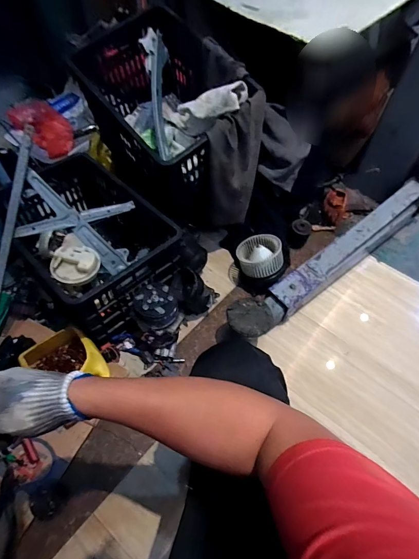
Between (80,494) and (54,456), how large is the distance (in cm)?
11.1

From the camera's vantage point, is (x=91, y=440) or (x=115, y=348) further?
(x=115, y=348)

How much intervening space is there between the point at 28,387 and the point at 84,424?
533 millimetres

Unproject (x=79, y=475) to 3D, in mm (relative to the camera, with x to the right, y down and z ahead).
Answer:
(-314, 475, 731)

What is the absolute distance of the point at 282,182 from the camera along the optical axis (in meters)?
1.126

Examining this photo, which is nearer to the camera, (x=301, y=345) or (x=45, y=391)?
(x=45, y=391)

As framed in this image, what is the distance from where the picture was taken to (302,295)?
0.967m

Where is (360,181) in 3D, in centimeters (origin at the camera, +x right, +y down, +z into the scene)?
(62.7, -39.8, 137.9)

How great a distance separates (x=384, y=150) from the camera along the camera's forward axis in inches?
49.90

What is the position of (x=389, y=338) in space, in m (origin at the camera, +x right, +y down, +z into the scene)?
(0.602, 0.201, 1.058)

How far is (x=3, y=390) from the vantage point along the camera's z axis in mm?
324

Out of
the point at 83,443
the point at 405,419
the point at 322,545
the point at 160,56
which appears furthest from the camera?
the point at 160,56

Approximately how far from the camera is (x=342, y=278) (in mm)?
1162

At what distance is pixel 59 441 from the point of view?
759 mm

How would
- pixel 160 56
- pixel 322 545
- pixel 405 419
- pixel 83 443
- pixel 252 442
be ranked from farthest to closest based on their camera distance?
pixel 160 56 > pixel 405 419 > pixel 83 443 > pixel 252 442 > pixel 322 545

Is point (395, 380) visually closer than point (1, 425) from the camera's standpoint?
No

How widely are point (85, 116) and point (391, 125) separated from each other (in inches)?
51.99

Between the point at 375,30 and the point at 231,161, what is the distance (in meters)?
0.679

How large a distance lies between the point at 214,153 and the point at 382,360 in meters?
0.811

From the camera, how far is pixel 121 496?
71.1 centimetres

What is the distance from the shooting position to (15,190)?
0.807 meters

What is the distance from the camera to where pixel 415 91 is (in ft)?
3.698

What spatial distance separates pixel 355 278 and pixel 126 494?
0.996 metres
